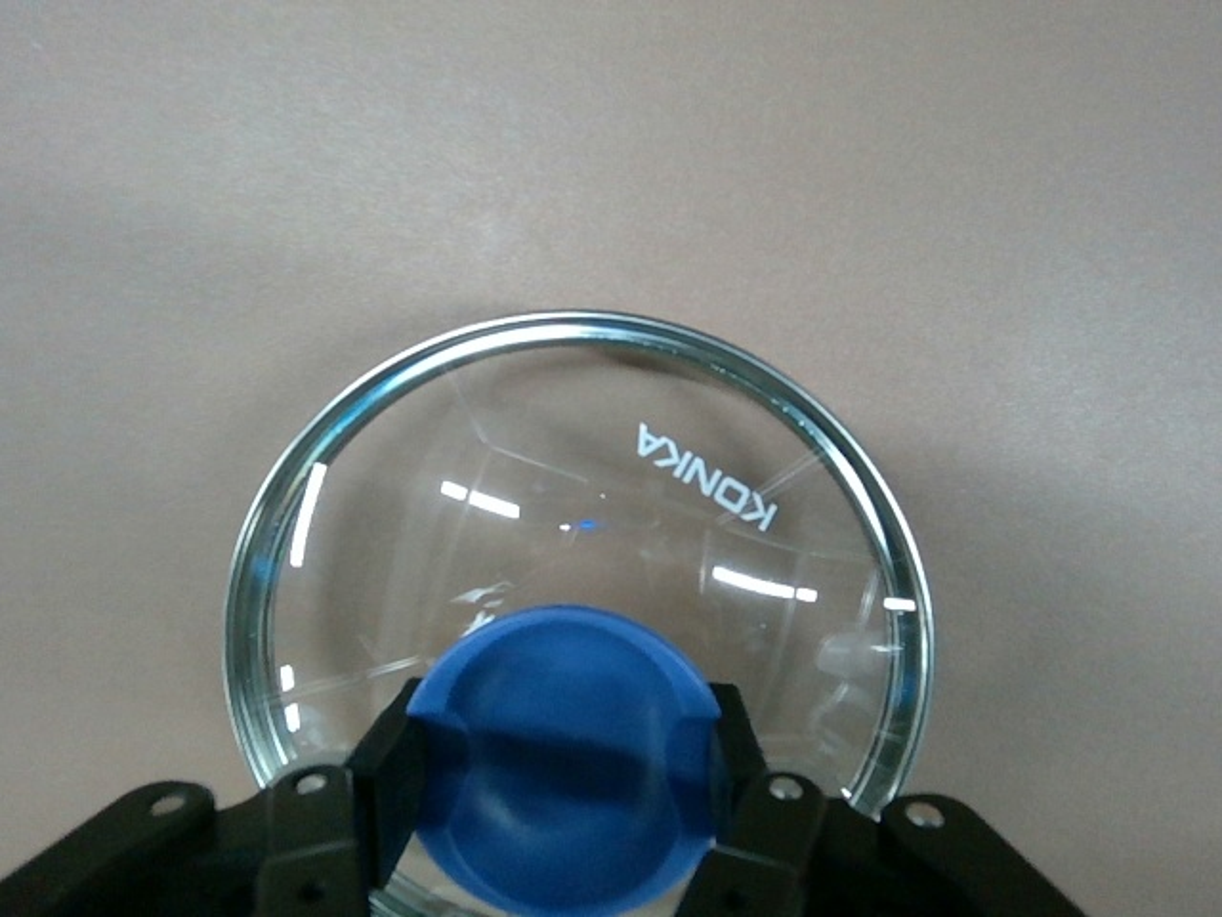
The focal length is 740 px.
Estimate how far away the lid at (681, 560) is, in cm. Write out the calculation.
True span: about 17.1 cm
Edges: (241, 538), (920, 572)
Span in the image = sqrt((920 - 241)^2 + (572 - 538)^2) = 680 px
Depth = focal length * true span / span in the image = 740 * 17.1 / 680 = 18.6 cm
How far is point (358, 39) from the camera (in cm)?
19.5
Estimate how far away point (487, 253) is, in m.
0.203
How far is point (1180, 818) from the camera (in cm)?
22.8
